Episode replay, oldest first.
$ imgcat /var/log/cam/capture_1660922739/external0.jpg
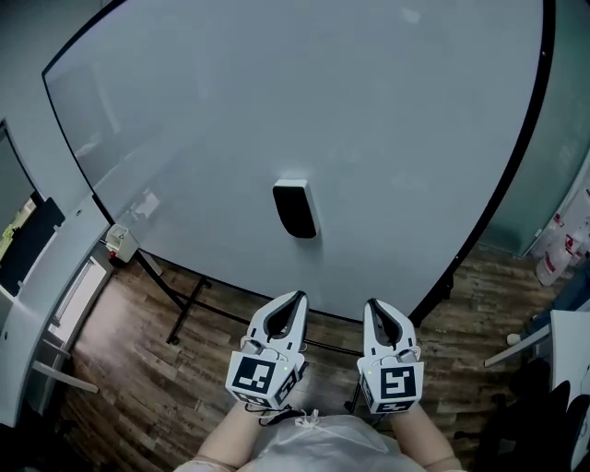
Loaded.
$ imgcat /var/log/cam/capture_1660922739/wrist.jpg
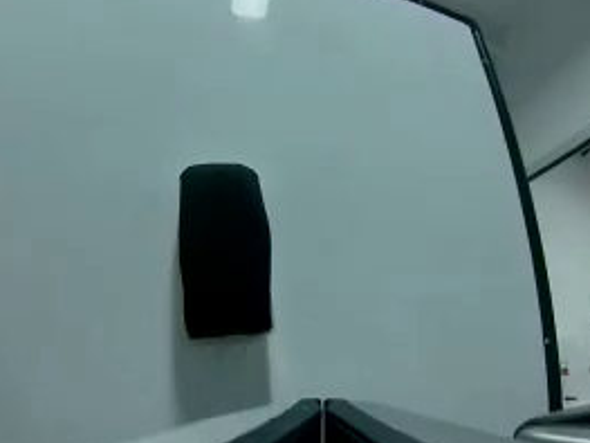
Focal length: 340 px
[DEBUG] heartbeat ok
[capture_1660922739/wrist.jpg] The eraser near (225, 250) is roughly 57 millimetres across.
